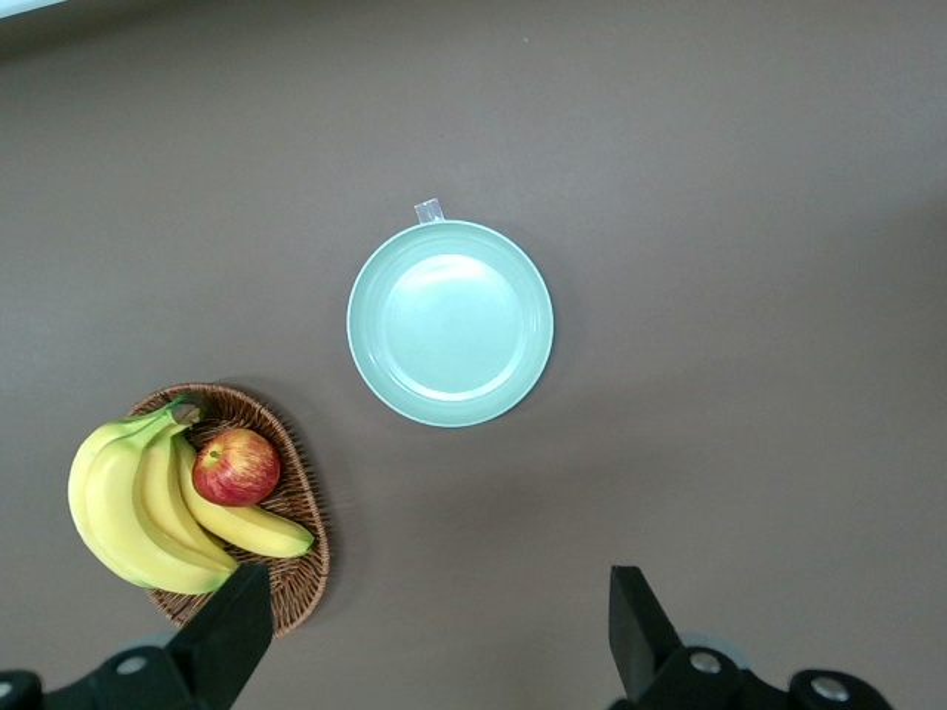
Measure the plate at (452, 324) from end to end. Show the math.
Actual size ≈ 20.1 cm
Edge pixels: (370, 258), (530, 391)
Size in pixels = √((530 − 370)² + (391 − 258)²) = 208 px
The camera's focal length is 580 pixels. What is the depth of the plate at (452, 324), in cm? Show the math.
Distance from the camera = focal length × actual size ÷ size in pixels = 580 × 20.1 ÷ 208 = 56.0 cm
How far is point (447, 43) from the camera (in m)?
0.543
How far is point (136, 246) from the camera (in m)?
0.583
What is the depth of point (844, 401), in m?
0.558
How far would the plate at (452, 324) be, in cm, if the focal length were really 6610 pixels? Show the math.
Distance from the camera = focal length × actual size ÷ size in pixels = 6610 × 20.1 ÷ 208 = 638.8 cm
